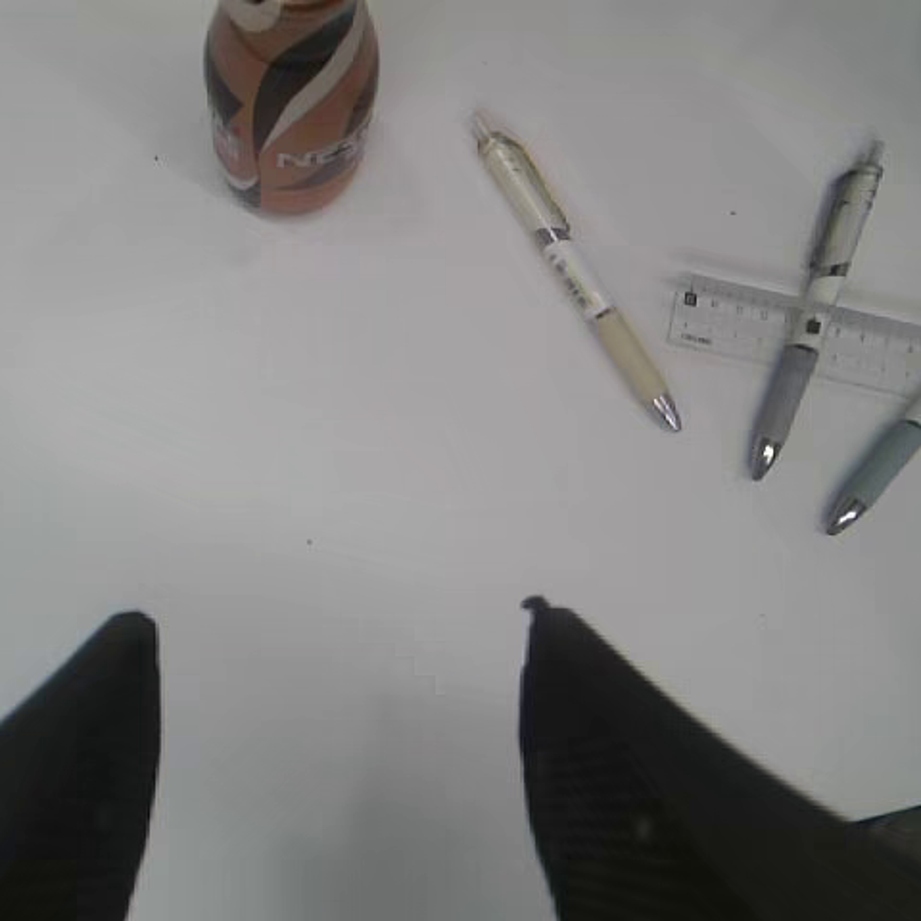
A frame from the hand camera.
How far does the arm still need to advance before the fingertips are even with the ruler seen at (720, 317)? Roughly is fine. 11 inches
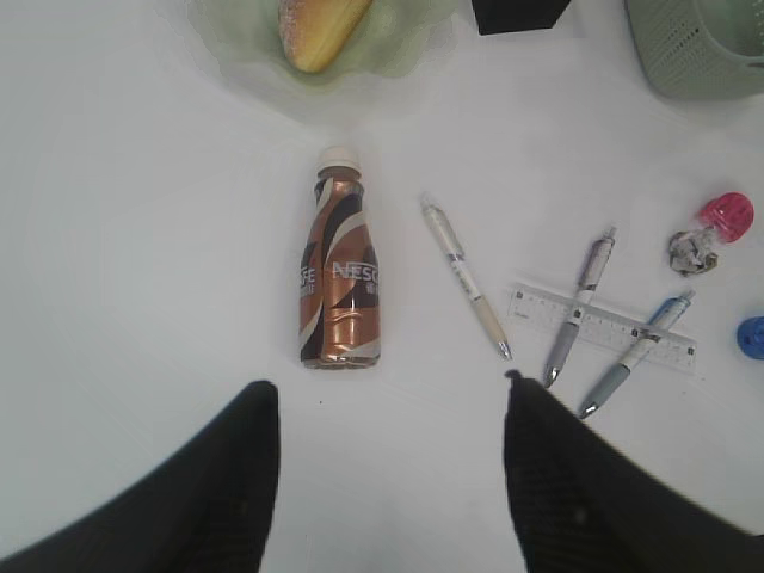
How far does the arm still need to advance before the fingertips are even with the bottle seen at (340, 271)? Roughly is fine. 11 inches
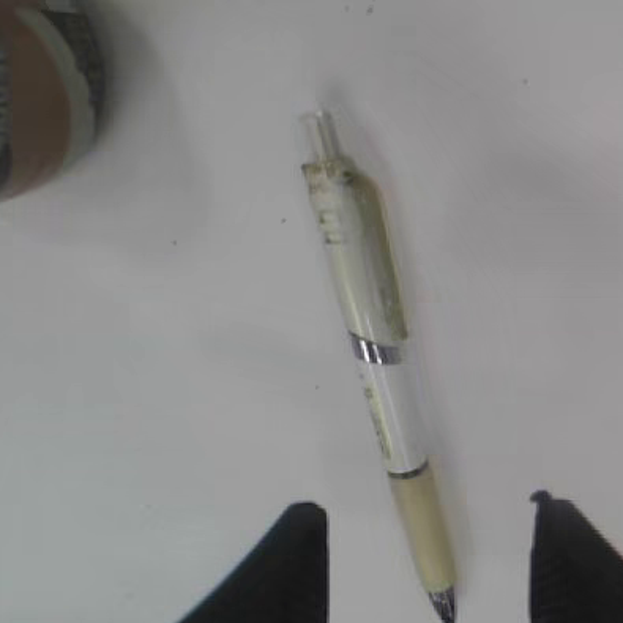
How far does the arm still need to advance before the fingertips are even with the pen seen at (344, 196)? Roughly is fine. 3 inches
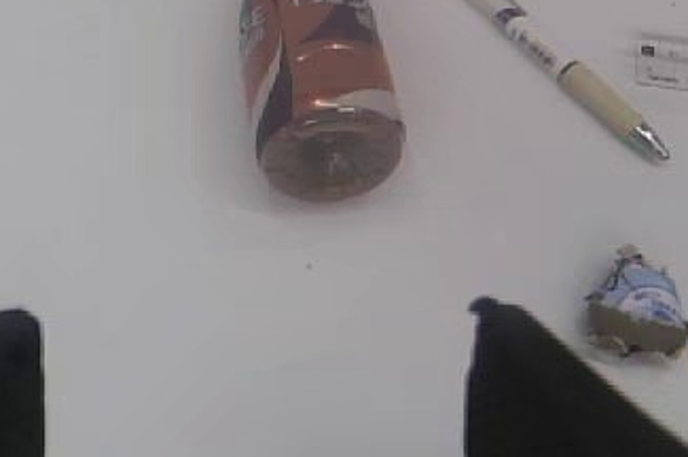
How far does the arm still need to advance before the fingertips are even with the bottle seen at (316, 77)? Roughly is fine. 10 inches
